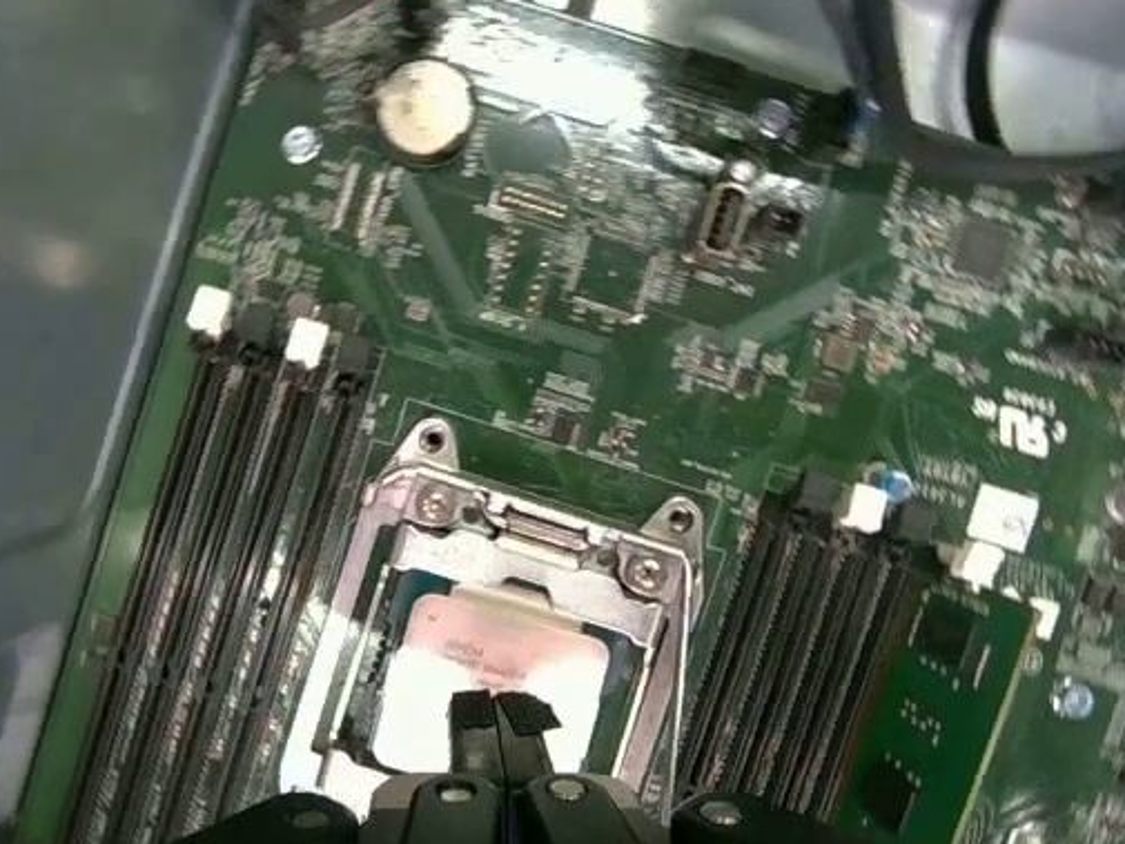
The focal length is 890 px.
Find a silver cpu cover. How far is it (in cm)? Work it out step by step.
Location: (475, 584)
Opposite edges: (332, 595), (681, 704)
Span in the image = √((681 - 332)² + (704 - 595)²) = 366 px
Physical span ≈ 7.9 cm
Depth = focal length · physical span / span in the image = 890 · 7.9 / 366 = 19.2 cm
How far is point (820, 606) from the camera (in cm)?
18.8
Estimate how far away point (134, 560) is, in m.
0.19
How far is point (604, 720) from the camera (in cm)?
18.9
